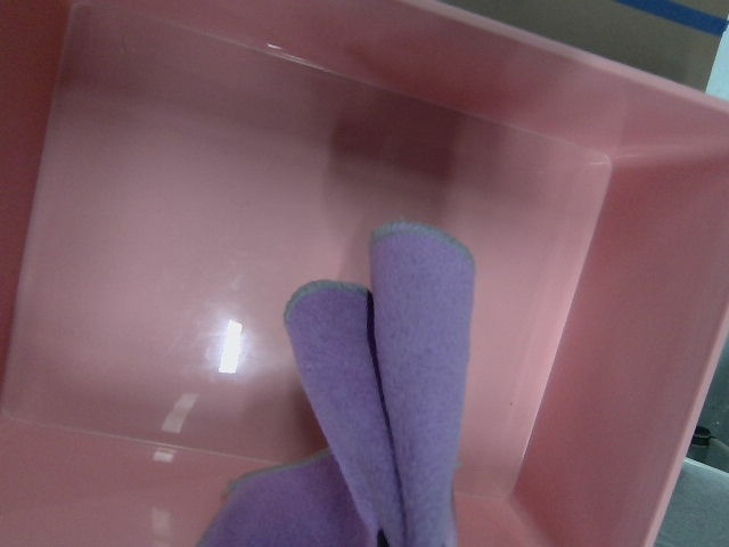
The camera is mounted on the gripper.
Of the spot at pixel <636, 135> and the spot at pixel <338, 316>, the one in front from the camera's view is the spot at pixel <338, 316>.
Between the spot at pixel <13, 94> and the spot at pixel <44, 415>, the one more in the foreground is the spot at pixel <13, 94>.
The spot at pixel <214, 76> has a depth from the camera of 26.6 cm.
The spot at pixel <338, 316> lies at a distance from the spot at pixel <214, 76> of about 19.0 cm.
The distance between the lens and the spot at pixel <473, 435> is 31.8 cm.
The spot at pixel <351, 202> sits 28.5 cm from the camera.
